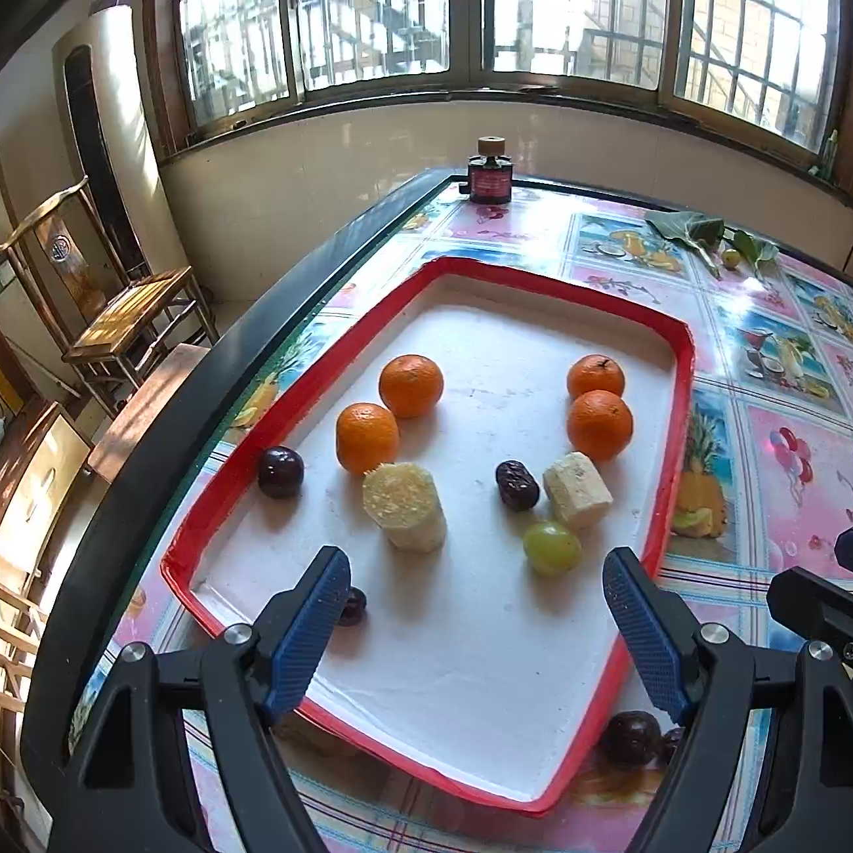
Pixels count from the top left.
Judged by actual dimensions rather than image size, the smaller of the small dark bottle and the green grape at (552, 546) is the green grape.
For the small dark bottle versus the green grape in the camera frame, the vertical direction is up.
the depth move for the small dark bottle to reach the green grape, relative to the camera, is closer
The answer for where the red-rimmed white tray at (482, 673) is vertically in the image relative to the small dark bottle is down.
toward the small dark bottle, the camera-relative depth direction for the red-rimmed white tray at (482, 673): farther
